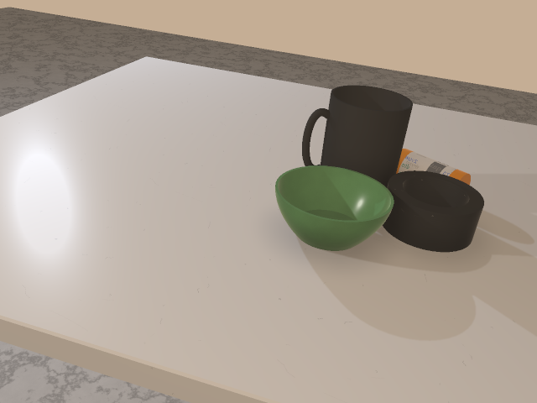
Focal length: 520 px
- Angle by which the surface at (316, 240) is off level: 56°
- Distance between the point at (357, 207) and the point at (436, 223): 3.7 inches
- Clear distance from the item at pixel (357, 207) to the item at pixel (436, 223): 0.3 inches
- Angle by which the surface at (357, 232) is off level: 71°
